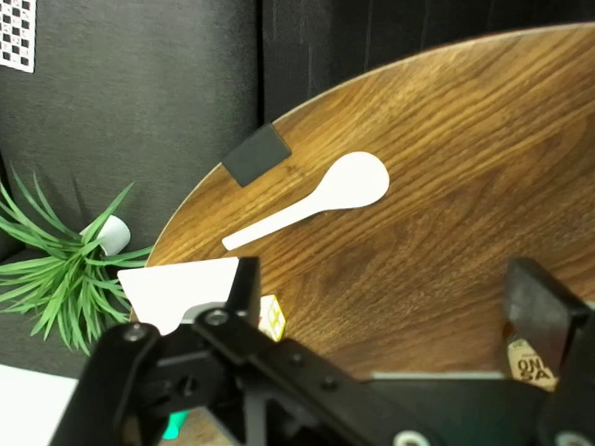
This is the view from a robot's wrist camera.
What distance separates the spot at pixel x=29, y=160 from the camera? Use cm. About 121.2 cm.
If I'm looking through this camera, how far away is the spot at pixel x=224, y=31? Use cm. About 97.5 cm.
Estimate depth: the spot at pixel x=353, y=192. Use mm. About 314 mm.
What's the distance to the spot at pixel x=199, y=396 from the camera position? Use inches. About 4.6 in.
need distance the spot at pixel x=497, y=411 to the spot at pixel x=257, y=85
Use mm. About 1101 mm.
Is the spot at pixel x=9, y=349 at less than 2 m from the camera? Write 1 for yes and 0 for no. 1
